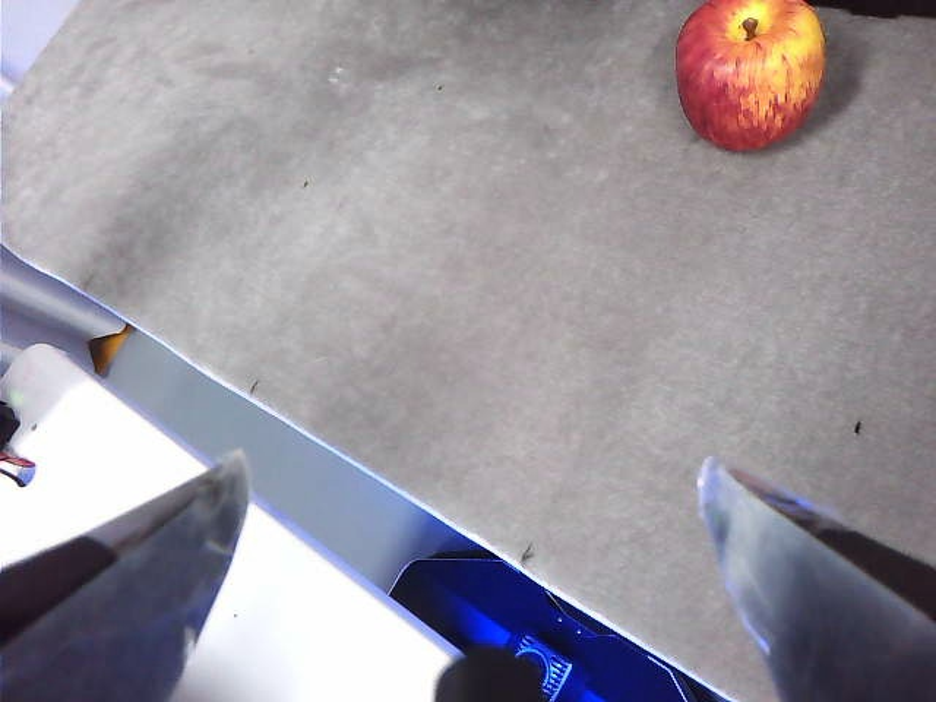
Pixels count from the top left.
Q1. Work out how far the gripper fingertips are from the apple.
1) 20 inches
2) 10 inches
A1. 2)

